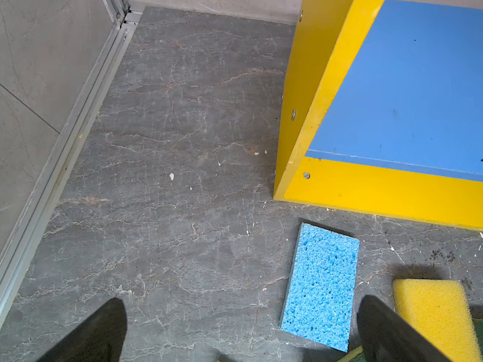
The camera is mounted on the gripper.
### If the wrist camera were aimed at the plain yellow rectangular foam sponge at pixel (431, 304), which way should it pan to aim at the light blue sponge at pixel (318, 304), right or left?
Left

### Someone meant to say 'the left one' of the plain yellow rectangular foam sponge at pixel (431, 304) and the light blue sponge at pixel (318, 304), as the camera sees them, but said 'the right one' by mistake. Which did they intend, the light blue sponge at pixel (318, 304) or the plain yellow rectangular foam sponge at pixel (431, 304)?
The light blue sponge

